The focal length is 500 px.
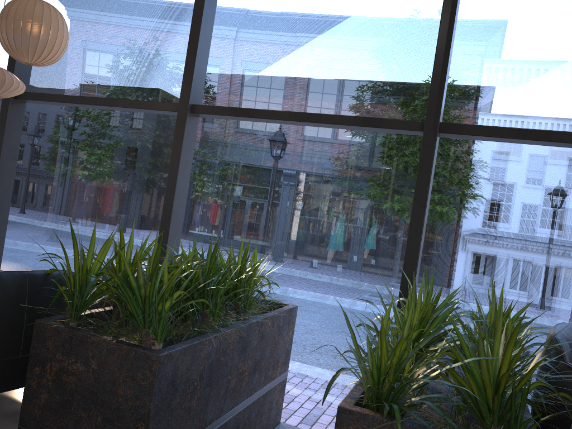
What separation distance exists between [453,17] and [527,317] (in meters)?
2.12

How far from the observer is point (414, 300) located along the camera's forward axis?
2.55m

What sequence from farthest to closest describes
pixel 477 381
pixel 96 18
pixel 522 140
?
pixel 96 18 > pixel 522 140 > pixel 477 381

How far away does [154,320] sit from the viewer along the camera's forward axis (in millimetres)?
2151

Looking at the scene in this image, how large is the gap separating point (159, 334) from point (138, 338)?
0.87 ft

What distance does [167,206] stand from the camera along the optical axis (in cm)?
424

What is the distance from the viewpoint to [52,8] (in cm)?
358

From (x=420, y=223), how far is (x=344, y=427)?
78.7 inches

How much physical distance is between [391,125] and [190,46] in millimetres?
1872

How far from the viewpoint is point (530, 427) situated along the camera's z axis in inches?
65.9

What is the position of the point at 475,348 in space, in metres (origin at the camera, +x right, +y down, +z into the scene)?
(0.93, 0.66, 2.45)

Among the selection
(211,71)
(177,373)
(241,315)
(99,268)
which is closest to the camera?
(177,373)

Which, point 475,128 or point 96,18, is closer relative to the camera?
point 475,128

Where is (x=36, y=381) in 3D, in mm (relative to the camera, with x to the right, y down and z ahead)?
(-1160, 774, 2299)

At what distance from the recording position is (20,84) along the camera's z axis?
3.88 metres

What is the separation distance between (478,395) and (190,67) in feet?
11.4

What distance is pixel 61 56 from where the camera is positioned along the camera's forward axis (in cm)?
372

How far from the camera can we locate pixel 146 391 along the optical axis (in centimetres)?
209

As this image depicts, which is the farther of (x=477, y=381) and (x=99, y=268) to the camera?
(x=99, y=268)

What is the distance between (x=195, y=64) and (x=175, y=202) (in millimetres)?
1195

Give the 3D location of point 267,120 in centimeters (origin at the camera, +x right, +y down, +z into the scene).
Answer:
(-15, -77, 407)

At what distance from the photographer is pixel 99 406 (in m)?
2.17

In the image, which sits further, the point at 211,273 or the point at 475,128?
the point at 475,128
